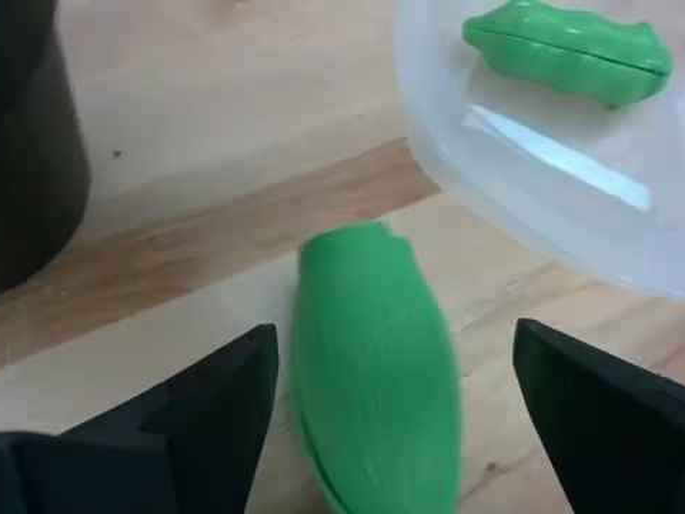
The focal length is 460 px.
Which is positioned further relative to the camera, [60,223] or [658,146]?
[658,146]

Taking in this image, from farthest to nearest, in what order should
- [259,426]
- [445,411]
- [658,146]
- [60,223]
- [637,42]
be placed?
[658,146]
[637,42]
[60,223]
[445,411]
[259,426]

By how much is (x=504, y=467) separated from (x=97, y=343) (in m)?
0.14

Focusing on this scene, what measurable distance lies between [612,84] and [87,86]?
210 millimetres

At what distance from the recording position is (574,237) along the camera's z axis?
5.65 inches

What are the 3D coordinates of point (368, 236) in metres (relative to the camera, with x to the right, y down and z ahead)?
(0.007, -0.006, 0.128)

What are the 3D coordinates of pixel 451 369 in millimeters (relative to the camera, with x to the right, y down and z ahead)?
(29, 30, 121)

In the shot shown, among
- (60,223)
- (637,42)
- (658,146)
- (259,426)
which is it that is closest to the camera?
(259,426)

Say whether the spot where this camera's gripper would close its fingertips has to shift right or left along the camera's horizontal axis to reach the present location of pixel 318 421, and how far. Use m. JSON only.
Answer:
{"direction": "left", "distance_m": 0.018}

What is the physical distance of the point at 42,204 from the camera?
0.421ft

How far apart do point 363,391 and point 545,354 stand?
0.142ft

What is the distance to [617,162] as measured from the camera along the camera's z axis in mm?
202

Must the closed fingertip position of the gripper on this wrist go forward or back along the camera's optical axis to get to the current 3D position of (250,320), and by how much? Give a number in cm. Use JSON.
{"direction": "forward", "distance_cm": 4.6}

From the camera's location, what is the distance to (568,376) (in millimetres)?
81

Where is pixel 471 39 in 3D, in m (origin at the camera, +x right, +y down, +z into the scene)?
(0.055, -0.092, 0.195)

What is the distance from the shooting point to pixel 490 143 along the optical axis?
0.19 meters

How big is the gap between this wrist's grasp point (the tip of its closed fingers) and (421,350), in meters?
0.01

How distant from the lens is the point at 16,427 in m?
0.13

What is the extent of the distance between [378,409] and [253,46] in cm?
15.8

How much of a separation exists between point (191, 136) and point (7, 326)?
87 millimetres

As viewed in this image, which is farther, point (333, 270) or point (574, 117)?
point (574, 117)

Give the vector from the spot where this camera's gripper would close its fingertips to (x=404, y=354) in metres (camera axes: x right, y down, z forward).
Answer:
(0.003, 0.004, 0.006)

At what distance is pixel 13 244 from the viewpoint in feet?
0.41

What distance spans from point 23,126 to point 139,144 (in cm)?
7.2

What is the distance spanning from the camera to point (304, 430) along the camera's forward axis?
12.1cm

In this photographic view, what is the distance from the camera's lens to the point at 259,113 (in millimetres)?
184

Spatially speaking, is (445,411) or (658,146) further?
(658,146)
